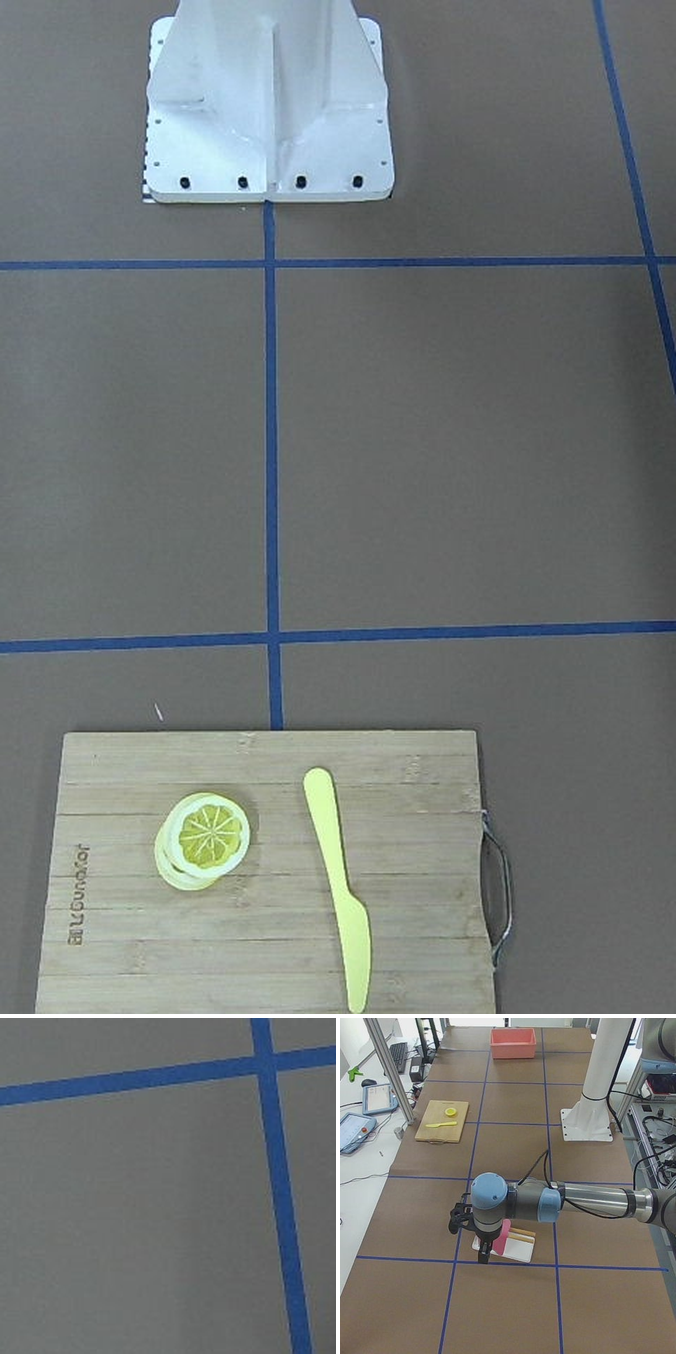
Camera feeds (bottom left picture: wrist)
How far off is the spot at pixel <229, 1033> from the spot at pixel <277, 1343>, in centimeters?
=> 16.5
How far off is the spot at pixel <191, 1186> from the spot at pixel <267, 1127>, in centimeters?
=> 5.1
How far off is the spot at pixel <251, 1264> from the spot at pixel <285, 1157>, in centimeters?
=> 5.9
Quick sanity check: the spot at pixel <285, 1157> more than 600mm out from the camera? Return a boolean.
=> False
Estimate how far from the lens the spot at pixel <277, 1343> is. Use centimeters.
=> 38.7
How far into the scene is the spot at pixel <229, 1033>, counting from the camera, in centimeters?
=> 39.6
